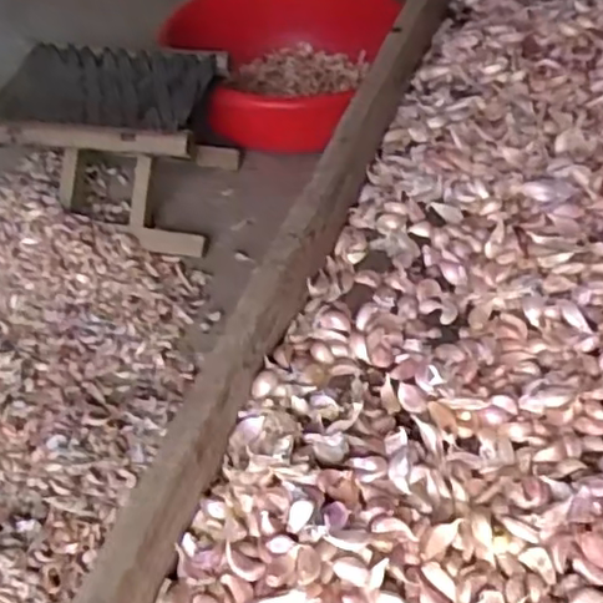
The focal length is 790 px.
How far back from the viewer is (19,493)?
780 mm

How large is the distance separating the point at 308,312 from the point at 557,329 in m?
0.160

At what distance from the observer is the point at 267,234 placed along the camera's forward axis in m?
1.071

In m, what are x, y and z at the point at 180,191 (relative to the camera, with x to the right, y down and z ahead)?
(-0.172, -0.156, 1.129)

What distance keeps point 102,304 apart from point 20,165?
12.91 inches

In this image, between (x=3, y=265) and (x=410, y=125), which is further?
(x=3, y=265)

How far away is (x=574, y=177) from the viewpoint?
58.6 cm

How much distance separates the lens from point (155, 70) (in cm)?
104.3

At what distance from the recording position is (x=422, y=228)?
1.887 feet

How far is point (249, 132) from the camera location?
1.133 m

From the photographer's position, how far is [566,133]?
1.992 feet

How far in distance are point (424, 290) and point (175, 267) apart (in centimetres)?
54.5

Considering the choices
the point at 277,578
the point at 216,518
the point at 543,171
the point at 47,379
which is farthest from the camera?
the point at 47,379

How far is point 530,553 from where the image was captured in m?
0.407

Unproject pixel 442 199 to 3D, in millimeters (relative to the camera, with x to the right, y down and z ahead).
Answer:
(107, -77, 600)

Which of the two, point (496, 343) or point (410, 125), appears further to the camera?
point (410, 125)

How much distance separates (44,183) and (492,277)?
2.394ft

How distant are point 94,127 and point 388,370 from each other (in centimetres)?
57.6

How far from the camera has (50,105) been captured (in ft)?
3.264

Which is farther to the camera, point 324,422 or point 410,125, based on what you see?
point 410,125

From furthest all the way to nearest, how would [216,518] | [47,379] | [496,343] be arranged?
1. [47,379]
2. [496,343]
3. [216,518]

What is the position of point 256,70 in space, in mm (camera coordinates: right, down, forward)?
(-76, -387, 1338)

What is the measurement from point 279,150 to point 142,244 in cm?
27.6
